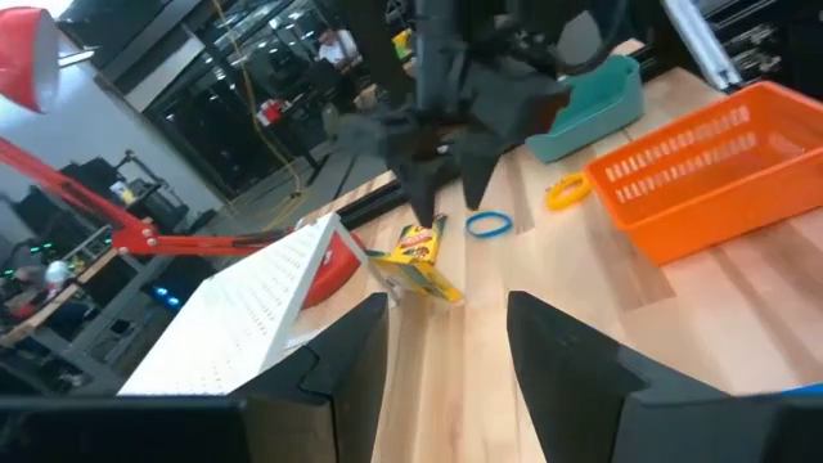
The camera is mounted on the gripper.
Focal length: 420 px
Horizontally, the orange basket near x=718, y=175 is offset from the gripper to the right.
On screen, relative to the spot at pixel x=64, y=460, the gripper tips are higher.
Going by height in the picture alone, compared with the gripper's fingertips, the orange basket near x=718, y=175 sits higher.
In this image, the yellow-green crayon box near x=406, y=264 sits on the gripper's left.
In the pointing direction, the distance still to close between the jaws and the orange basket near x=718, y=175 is 26.4 cm.
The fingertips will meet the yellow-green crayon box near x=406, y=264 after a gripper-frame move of 1.9 cm to the left, 11.5 cm down and 28.9 cm forward.
